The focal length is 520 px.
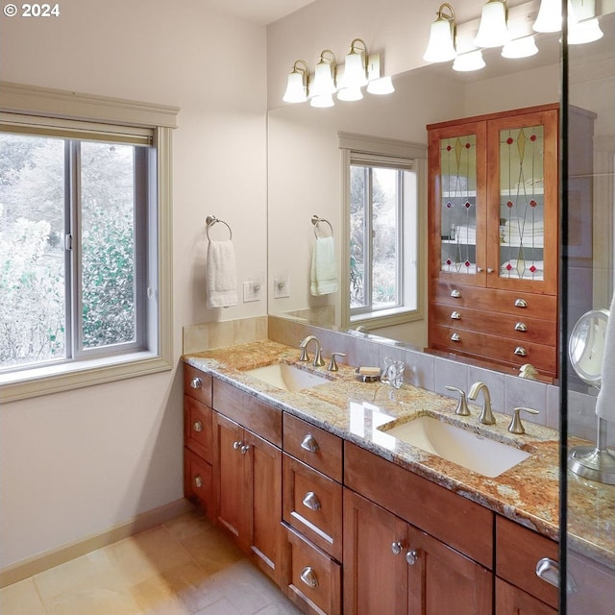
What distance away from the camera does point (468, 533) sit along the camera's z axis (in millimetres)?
1266

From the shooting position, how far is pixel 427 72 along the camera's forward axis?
6.39ft

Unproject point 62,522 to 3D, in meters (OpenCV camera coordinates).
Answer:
(-1.08, 0.95, 2.29)

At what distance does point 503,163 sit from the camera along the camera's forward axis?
1719mm

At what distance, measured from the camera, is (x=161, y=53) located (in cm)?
239

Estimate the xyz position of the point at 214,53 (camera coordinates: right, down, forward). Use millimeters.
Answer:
(-459, -1257, 2559)

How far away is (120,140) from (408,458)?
1.83 m

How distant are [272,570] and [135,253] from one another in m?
1.55

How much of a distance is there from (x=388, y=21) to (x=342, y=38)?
0.29 metres

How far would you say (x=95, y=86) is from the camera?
2.20 metres

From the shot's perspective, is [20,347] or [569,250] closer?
[569,250]

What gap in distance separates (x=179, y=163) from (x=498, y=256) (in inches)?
60.6

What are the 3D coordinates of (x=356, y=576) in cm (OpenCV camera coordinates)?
(15, 84, 162)

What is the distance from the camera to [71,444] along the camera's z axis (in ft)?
7.50

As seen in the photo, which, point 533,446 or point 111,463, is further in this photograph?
point 111,463

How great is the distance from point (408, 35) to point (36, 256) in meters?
1.78

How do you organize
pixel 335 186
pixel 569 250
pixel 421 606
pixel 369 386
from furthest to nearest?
pixel 335 186
pixel 369 386
pixel 421 606
pixel 569 250

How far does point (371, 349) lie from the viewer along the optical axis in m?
2.27

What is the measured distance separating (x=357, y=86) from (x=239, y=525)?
194cm

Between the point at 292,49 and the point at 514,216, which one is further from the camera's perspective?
the point at 292,49

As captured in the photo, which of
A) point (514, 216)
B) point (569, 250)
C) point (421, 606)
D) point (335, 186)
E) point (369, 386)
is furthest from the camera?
point (335, 186)

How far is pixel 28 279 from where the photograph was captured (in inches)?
87.5

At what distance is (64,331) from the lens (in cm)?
235
